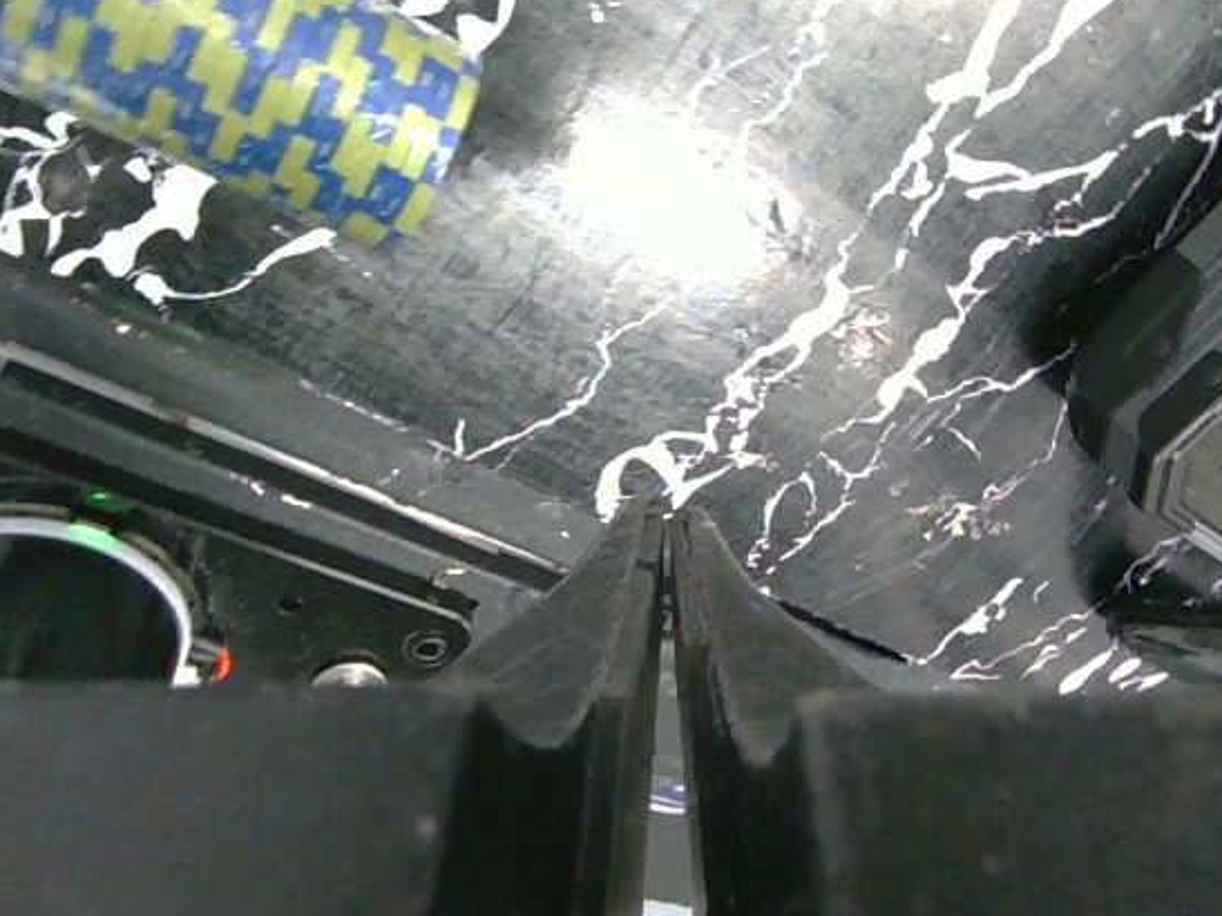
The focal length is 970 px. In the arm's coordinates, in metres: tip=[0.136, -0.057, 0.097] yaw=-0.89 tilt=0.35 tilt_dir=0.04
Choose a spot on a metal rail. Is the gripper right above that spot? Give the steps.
Metal rail: pixel (83, 412)
Going straight down, the gripper lands at: (587, 280)
Error right in the picture ≈ -0.115 m
Error up in the picture ≈ -0.025 m
Picture right, in the arm's axes = (cos(yaw), sin(yaw)) = (cos(-0.89), sin(-0.89)) = (0.629, -0.777)
Picture up, in the arm's axes = (-sin(yaw), cos(yaw)) = (0.777, 0.629)
Move = error right × picture right + error up × picture up = -0.115 × (0.629, -0.777) + (-0.025) × (0.777, 0.629) = (-0.092, 0.074) m
New position = tip + move = (0.136, -0.057) + (-0.092, 0.074) = (0.044, 0.017) m
Length of the move = √((-0.092)² + 0.074²) = 0.118 m
Lined up (within 0.02 m)? 0.118 ≥ 0.02, so no
